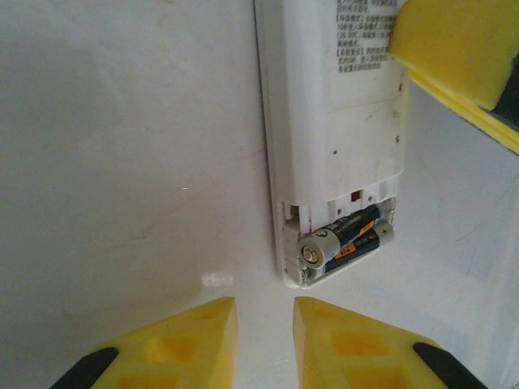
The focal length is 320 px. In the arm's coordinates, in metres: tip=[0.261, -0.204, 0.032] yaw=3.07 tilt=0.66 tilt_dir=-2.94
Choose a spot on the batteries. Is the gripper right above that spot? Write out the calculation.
Batteries: pixel (345, 237)
Spot straight below the gripper: (235, 288)
Gap right in the picture ~ 0.030 m
Gap up in the picture ~ 0.017 m
Picture right, in the arm's axes = (cos(yaw), sin(yaw)) = (cos(3.07), sin(3.07)) = (-0.997, 0.072)
Picture up, in the arm's axes = (-sin(yaw), cos(yaw)) = (-0.072, -0.997)
Move = gap right * picture right + gap up * picture up = 0.030 * (-0.997, 0.072) + 0.017 * (-0.072, -0.997) = (-0.031, -0.015) m
New position = tip + move = (0.261, -0.204) + (-0.031, -0.015) = (0.230, -0.219) m
Length of the move = sqrt((-0.031)**2 + (-0.015)**2) = 0.034 m
Lined up (within 0.02 m)? 0.034 >= 0.02, so no
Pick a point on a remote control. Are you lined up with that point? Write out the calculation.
Remote control: pixel (332, 121)
Spot straight below the gripper: (235, 288)
Gap right in the picture ~ 0.022 m
Gap up in the picture ~ 0.054 m
Picture right, in the arm's axes = (cos(yaw), sin(yaw)) = (cos(3.07), sin(3.07)) = (-0.997, 0.072)
Picture up, in the arm's axes = (-sin(yaw), cos(yaw)) = (-0.072, -0.997)
Move = gap right * picture right + gap up * picture up = 0.022 * (-0.997, 0.072) + 0.054 * (-0.072, -0.997) = (-0.026, -0.052) m
New position = tip + move = (0.261, -0.204) + (-0.026, -0.052) = (0.235, -0.256) m
Length of the move = sqrt((-0.026)**2 + (-0.052)**2) = 0.058 m
Lined up (within 0.02 m)? 0.058 >= 0.02, so no
